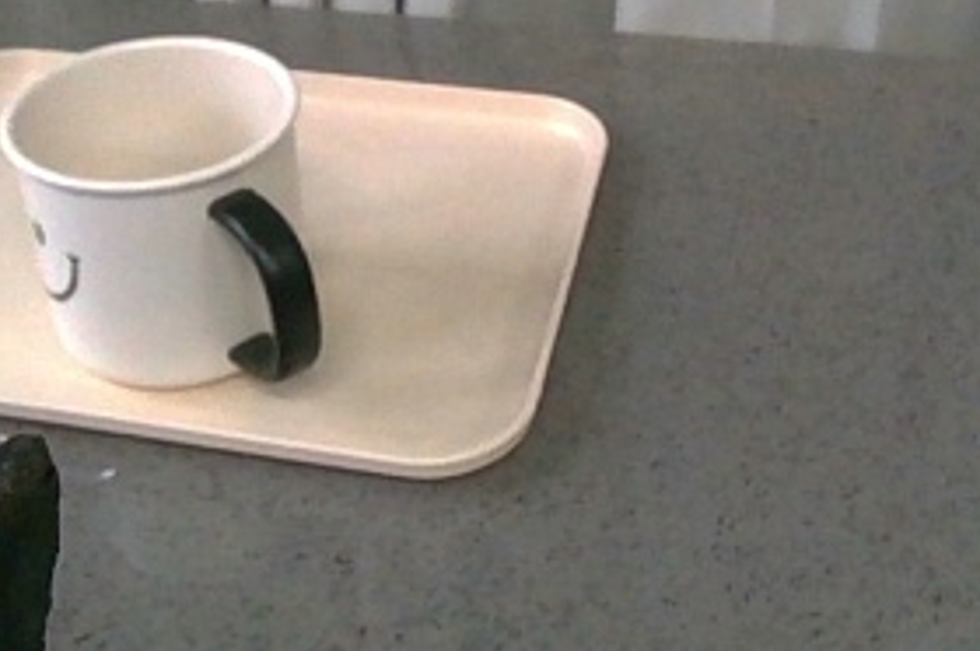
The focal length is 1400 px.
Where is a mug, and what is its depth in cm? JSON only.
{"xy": [208, 267], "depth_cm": 43.9}
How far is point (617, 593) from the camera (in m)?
0.397
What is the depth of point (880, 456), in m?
0.444
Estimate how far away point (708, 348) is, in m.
0.491
